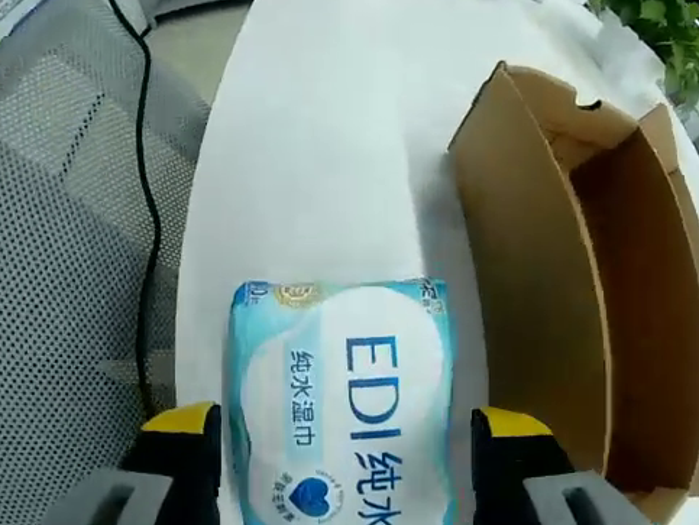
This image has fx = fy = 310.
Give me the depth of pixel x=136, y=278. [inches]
5.9 inches, roughly.

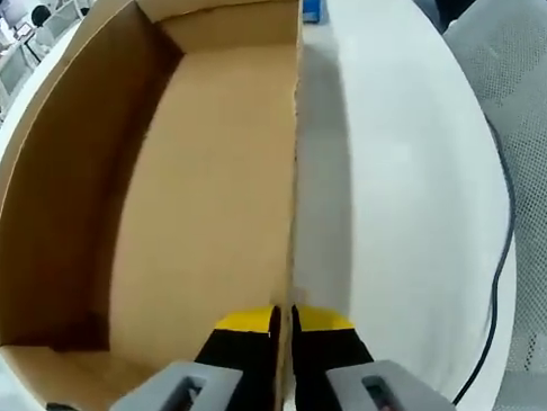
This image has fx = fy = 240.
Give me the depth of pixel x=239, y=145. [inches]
6.2 inches, roughly.

